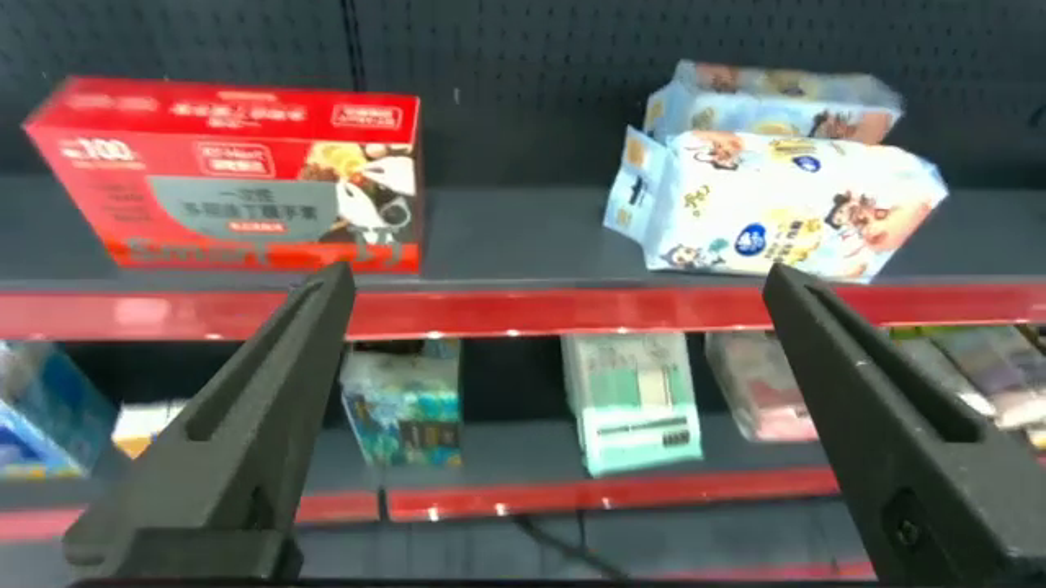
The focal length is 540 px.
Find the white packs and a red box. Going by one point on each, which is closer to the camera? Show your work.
White packs: at (768, 195), depth ~ 40.9 cm
Red box: at (229, 172), depth ~ 36.1 cm
Depths: 36.1 < 40.9
Answer: red box
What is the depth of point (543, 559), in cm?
101.1
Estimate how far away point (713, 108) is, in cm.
47.9
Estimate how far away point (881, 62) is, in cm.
62.5
